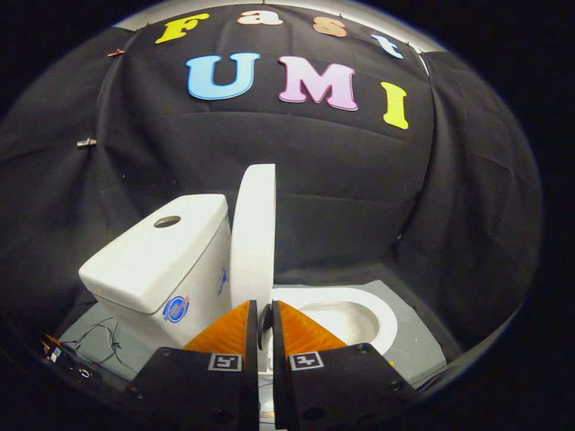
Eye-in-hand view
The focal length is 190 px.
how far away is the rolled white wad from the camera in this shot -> I don't see a rolled white wad.
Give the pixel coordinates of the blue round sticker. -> (176,309)
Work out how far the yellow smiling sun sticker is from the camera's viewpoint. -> I don't see the yellow smiling sun sticker anywhere in the frame.
